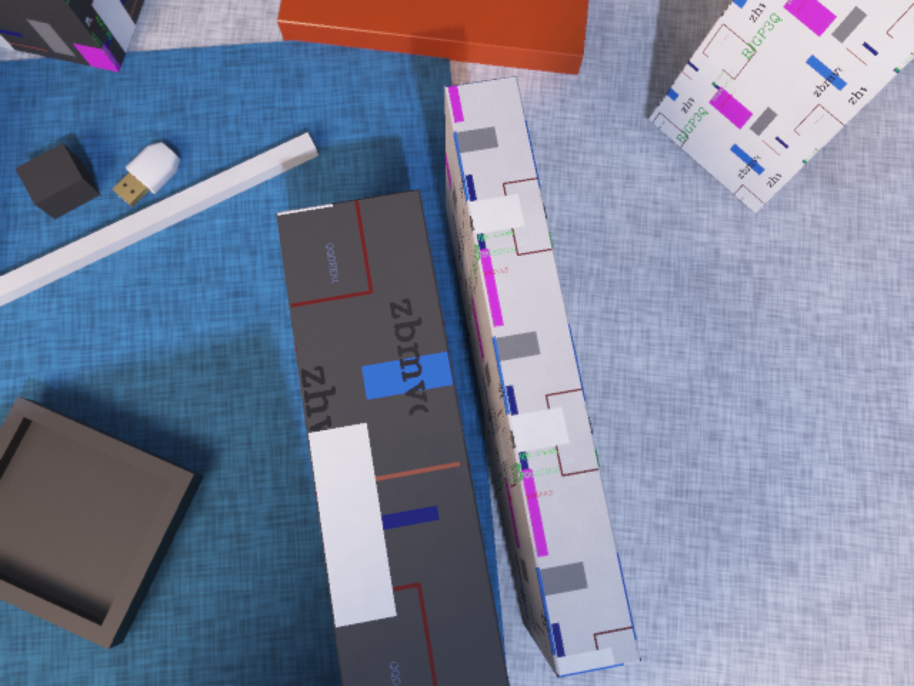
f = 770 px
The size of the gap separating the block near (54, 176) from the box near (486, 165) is 17.1 cm.
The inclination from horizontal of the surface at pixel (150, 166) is 1 degree.
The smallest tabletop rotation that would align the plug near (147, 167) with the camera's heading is 38 degrees.
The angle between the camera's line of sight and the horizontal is 78 degrees.
